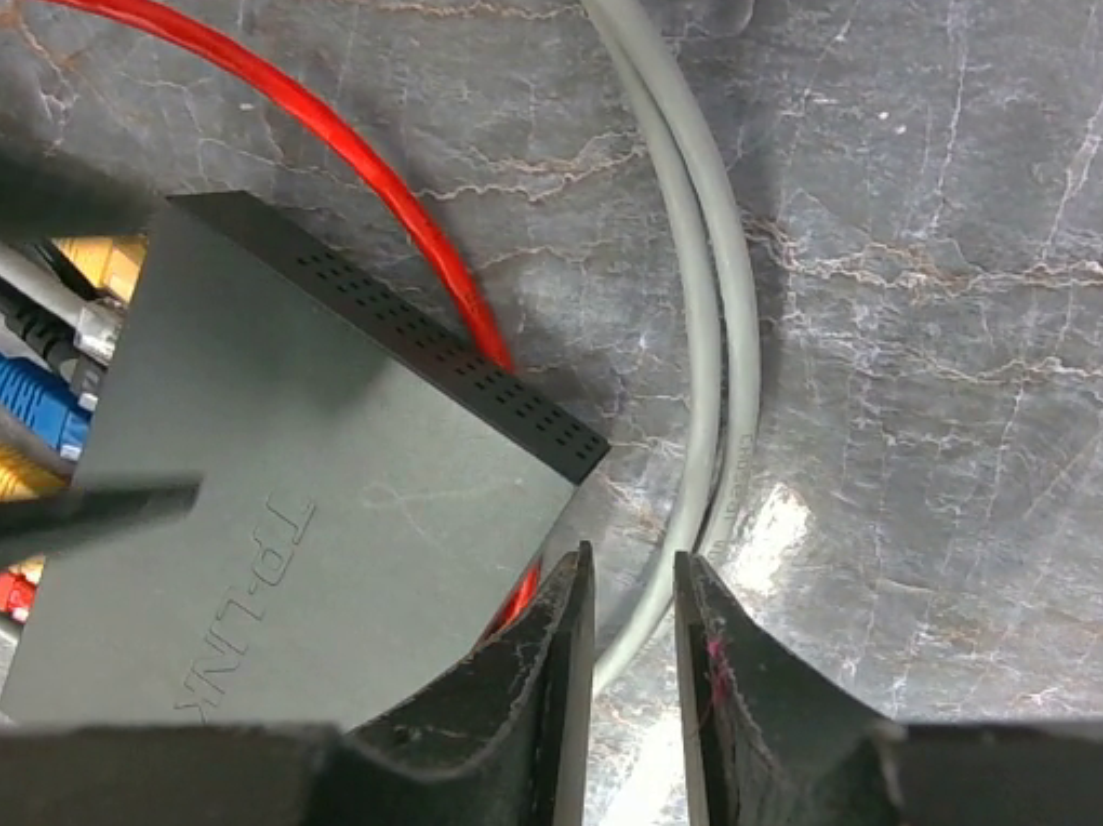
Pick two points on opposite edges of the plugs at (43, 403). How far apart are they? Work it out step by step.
Actual size ≈ 1.3 cm
Endpoints: (26, 424), (61, 383)
Apparent size = √((61 - 26)² + (424 - 383)²) = 54 px
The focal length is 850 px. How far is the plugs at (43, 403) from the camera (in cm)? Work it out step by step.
Distance from the camera = focal length · actual size / apparent size = 850 · 1.3 / 54 = 20.5 cm
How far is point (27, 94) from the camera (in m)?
0.194
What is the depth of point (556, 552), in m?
0.208
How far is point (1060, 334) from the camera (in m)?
0.165
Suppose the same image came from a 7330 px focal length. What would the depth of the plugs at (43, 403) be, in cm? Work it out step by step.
Distance from the camera = focal length · actual size / apparent size = 7330 · 1.3 / 54 = 176.5 cm
